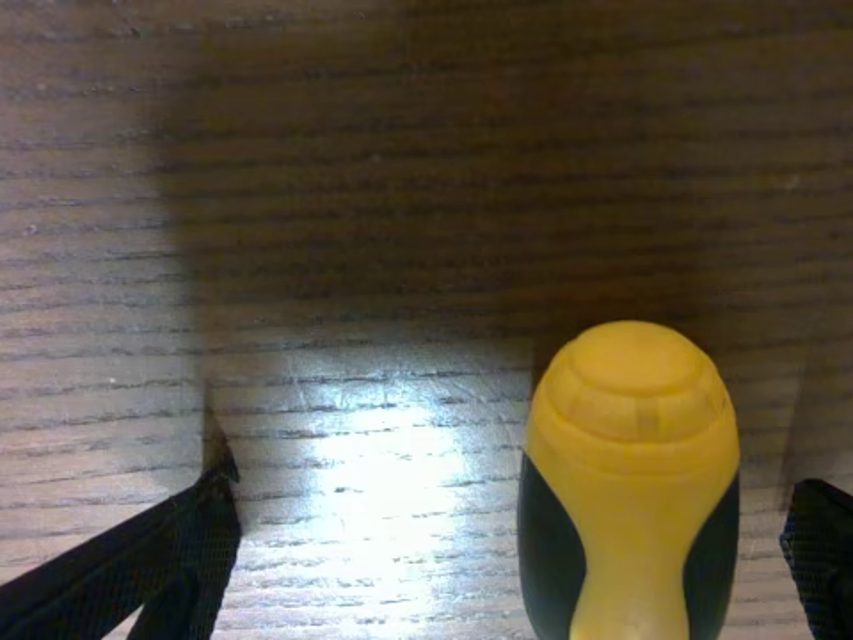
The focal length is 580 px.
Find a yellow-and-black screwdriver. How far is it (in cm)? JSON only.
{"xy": [629, 461], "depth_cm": 6.4}
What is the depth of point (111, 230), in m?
0.079
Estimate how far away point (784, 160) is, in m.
0.077
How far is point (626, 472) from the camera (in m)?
0.064
